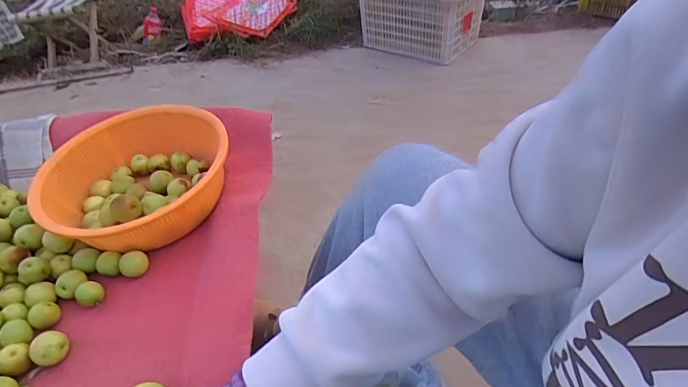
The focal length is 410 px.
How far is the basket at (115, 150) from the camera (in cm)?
59.0
